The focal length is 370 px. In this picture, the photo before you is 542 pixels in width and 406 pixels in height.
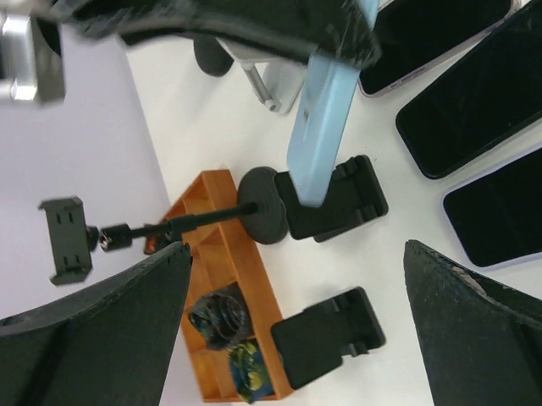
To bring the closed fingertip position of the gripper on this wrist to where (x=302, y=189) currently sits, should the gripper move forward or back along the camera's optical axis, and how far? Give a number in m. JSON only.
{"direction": "forward", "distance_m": 0.049}

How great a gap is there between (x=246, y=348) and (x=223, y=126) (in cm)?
34.1

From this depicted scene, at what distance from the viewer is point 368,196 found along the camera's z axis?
37.9 cm

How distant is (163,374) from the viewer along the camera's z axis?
0.121m

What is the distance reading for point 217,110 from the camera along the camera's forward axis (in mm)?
607

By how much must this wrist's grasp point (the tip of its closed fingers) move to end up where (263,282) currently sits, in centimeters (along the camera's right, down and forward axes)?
(-2.0, 9.8, 39.6)

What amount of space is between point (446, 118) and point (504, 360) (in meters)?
0.274

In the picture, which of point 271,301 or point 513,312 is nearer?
point 513,312

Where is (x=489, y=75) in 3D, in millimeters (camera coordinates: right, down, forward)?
(172, -100, 272)

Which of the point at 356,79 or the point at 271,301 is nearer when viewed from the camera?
the point at 356,79

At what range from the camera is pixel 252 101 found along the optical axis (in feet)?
1.733

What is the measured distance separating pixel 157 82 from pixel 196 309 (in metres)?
0.470

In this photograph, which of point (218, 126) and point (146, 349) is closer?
point (146, 349)

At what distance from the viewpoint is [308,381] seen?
1.198 ft

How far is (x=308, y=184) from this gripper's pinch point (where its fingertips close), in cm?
5.4

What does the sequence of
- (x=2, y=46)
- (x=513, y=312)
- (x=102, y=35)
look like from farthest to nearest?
(x=2, y=46), (x=102, y=35), (x=513, y=312)

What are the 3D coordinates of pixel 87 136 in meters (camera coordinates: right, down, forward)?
(-0.368, -0.134, 0.770)

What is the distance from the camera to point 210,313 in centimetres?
57.0

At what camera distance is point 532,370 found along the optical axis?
0.208 feet

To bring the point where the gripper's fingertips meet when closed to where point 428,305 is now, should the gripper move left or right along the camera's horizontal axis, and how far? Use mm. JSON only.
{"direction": "right", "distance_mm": 41}

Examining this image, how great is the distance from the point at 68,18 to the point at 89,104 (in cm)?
75.9

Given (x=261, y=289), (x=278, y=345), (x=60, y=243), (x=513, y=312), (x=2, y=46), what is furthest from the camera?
(x=261, y=289)

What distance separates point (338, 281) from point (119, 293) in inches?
14.61

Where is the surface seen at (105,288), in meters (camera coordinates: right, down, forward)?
(-0.043, 0.023, 0.100)

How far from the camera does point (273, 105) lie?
475mm

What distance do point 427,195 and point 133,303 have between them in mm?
300

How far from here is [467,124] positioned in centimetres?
29.0
